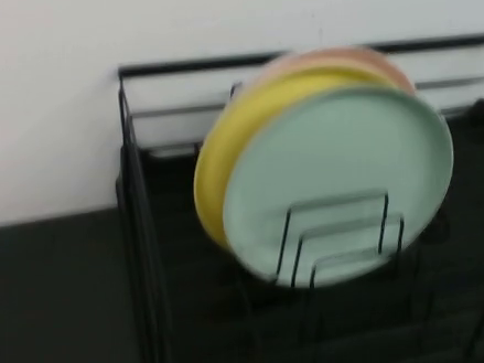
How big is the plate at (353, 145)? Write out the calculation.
Actual span ≈ 20.1 cm
Edge pixels: (238, 257), (435, 112)
Apparent span = √((435 − 238)² + (257 − 112)²) = 245 px
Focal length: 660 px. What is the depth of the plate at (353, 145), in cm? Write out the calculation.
Distance = focal length × actual span ÷ apparent span = 660 × 20.1 ÷ 245 = 54.1 cm
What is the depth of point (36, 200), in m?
0.67
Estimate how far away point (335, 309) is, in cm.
56.0
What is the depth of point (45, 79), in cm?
60.0
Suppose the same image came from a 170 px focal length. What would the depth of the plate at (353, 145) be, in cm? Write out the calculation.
Distance = focal length × actual span ÷ apparent span = 170 × 20.1 ÷ 245 = 13.9 cm
